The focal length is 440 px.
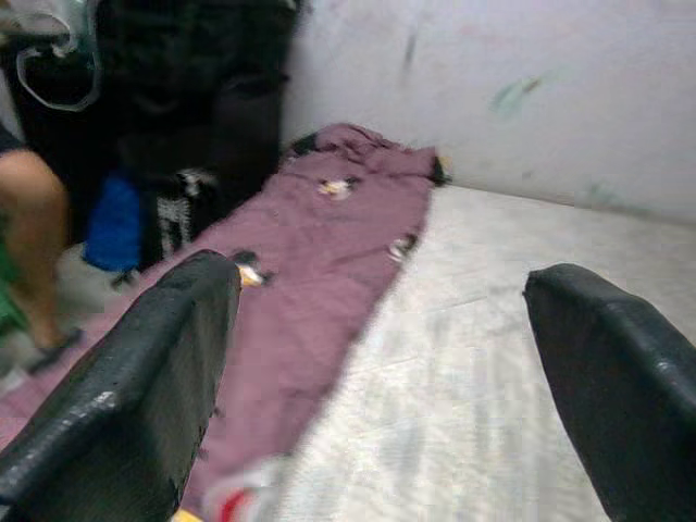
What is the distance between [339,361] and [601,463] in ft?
1.80

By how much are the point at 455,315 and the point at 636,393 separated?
2.317 ft

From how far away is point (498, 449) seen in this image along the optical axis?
0.52m

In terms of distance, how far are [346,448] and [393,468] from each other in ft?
0.19

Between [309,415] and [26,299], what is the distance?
0.90m

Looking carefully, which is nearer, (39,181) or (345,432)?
(345,432)

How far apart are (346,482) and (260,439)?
10.3 cm

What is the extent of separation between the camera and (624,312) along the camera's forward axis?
0.237 ft

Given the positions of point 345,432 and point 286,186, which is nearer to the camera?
point 345,432

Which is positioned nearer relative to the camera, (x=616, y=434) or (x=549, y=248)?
(x=616, y=434)

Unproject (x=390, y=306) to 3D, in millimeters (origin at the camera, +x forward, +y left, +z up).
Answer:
(763, -73, -85)

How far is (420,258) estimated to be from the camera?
918 millimetres

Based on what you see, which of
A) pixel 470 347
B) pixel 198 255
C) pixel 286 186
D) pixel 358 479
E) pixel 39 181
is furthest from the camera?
pixel 286 186

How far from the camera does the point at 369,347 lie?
0.67 metres

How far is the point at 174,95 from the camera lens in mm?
1056

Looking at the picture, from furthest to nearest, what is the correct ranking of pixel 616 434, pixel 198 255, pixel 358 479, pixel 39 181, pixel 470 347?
1. pixel 39 181
2. pixel 470 347
3. pixel 358 479
4. pixel 198 255
5. pixel 616 434

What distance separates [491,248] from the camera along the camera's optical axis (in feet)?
3.22

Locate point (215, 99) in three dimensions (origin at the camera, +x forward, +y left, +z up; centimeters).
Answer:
(108.4, 32.7, 38.7)

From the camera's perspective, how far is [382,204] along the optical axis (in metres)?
1.07

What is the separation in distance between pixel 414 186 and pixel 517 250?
0.34 meters

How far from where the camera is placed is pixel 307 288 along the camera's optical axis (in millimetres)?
741

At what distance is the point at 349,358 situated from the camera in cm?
63.7

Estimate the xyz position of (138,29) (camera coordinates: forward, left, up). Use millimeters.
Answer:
(1004, 479, 517)
